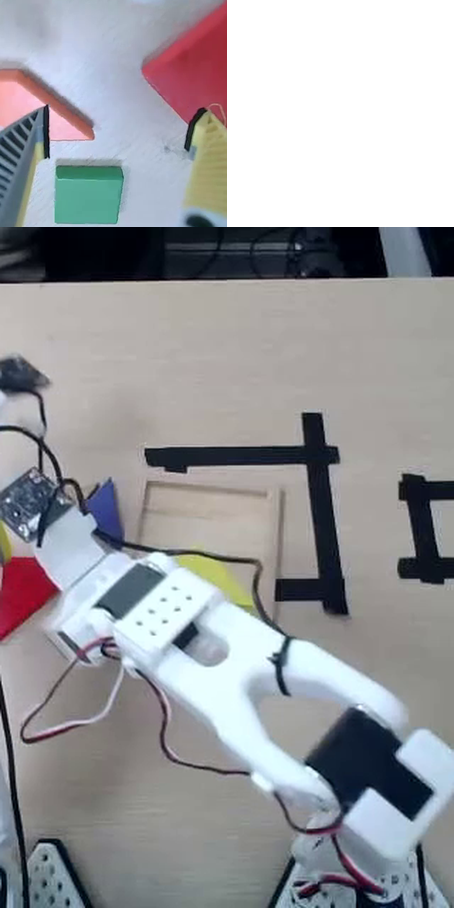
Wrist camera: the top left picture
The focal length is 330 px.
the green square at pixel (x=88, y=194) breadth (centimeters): 3.3
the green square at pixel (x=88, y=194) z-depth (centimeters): 16.4
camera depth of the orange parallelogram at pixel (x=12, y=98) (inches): 5.5
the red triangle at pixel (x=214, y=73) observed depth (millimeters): 140
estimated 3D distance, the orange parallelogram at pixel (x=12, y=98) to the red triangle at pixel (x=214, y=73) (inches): 3.4
